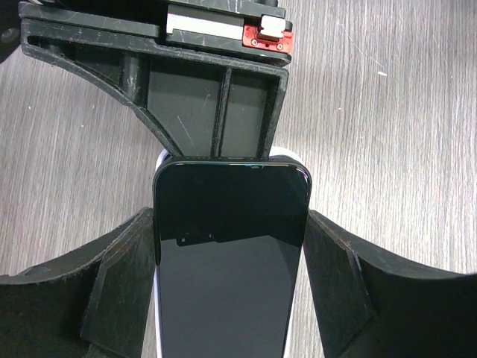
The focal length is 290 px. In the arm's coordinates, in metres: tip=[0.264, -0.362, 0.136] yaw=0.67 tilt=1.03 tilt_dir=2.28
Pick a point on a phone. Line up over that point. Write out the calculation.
Phone: at (231, 216)
Going straight down, the gripper lands at: (232, 216)
Gap right in the image ≈ 0.001 m
Gap up in the image ≈ -0.001 m
Image right, in the arm's axes = (cos(yaw), sin(yaw)) = (cos(0.67), sin(0.67)) = (0.784, 0.621)
Image up, in the arm's axes = (-sin(yaw), cos(yaw)) = (-0.621, 0.784)
Move = gap right × image right + gap up × image up = 0.001 × (0.784, 0.621) + (-0.001) × (-0.621, 0.784) = (0.001, 0.000) m
Target = tip + move = (0.264, -0.362) + (0.001, 0.000) = (0.265, -0.362) m
Length of the move = √(0.001² + 0.000²) = 0.001 m
Lined up already (within 0.02 m)? 0.001 < 0.02, so yes
